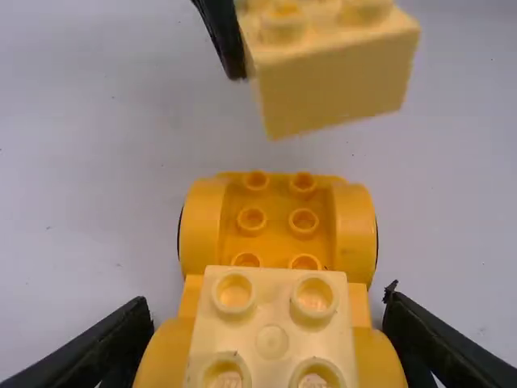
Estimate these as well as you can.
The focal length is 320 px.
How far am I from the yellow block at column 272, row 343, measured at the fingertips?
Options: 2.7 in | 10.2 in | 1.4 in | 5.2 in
1.4 in
